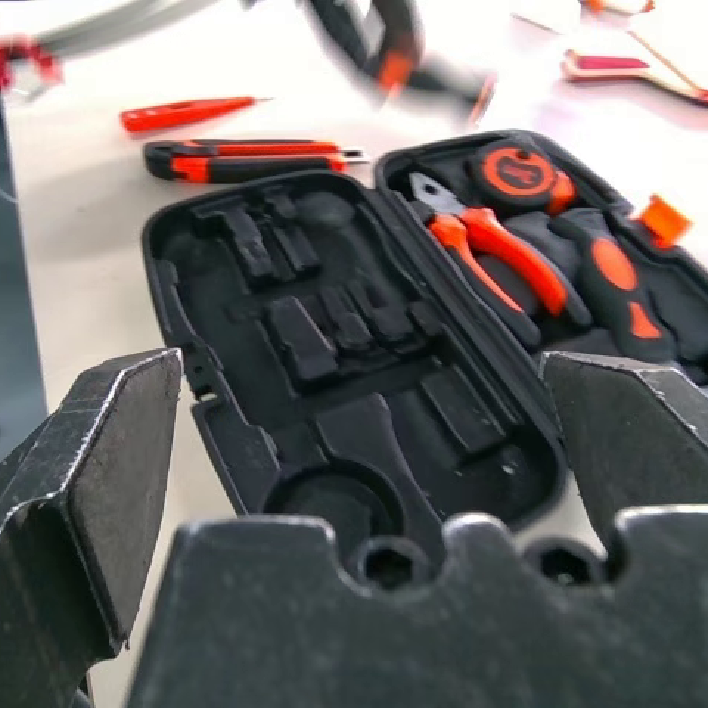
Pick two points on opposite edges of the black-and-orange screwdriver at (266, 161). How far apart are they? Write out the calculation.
True size ≈ 14.6 cm
Edge pixels: (145, 161), (366, 161)
Apparent size = 366 - 145 = 221 px
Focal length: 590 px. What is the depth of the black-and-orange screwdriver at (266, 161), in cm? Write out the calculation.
Distance from the camera = focal length × true size / apparent size = 590 × 14.6 / 221 = 39.0 cm
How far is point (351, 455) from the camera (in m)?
0.252
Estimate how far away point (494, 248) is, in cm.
33.4
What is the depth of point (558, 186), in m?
0.364
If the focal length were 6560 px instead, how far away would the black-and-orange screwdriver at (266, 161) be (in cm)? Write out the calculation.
Distance from the camera = focal length × true size / apparent size = 6560 × 14.6 / 221 = 433.4 cm
